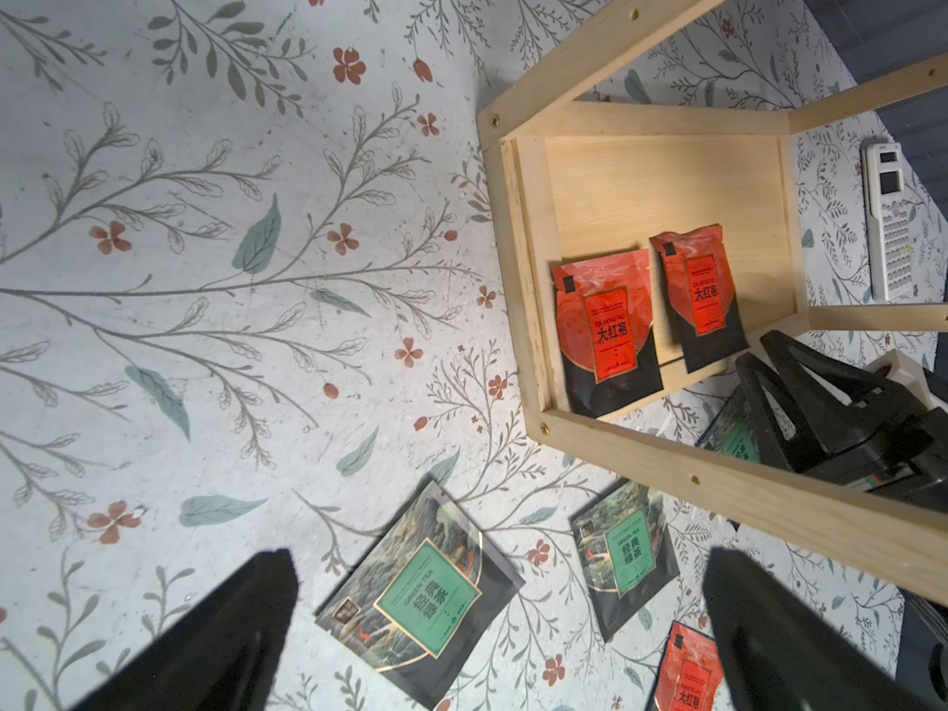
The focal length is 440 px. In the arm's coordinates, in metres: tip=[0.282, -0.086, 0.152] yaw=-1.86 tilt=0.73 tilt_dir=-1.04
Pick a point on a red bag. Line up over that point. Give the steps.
Red bag: at (605, 315)
Going straight down, the gripper lands at: (346, 444)
Gap right in the image ≈ 0.144 m
Gap up in the image ≈ 0.063 m
Image right, in the arm's axes = (cos(yaw), sin(yaw)) = (cos(-1.86), sin(-1.86)) = (-0.285, -0.958)
Image up, in the arm's axes = (-sin(yaw), cos(yaw)) = (0.958, -0.285)
Move = gap right × image right + gap up × image up = 0.144 × (-0.285, -0.958) + 0.063 × (0.958, -0.285) = (0.019, -0.156) m
New position = tip + move = (0.282, -0.086) + (0.019, -0.156) = (0.301, -0.242) m
Distance to move = √(0.019² + (-0.156)²) = 0.157 m
Lined up before the move (within 0.02 m)? 0.157 ≥ 0.02, so no
